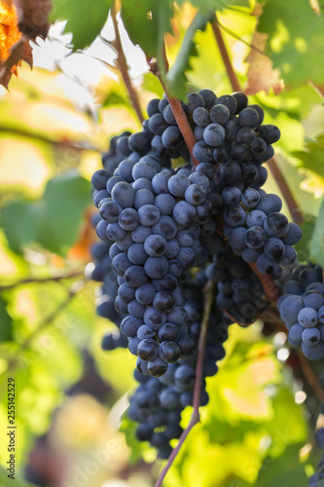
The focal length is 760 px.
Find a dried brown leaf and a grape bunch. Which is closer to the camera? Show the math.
Dried brown leaf: at (262, 69), depth ≈ 65.1 cm
Grape bunch: at (154, 245), depth ≈ 49.4 cm
Depths: 49.4 < 65.1
Closer: grape bunch
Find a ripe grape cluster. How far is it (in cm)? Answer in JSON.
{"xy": [178, 378], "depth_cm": 60.6}
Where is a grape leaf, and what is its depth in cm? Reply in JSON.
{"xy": [186, 56], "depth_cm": 50.4}
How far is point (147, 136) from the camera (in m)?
0.555
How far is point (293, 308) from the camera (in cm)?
52.9
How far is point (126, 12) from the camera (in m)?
0.535
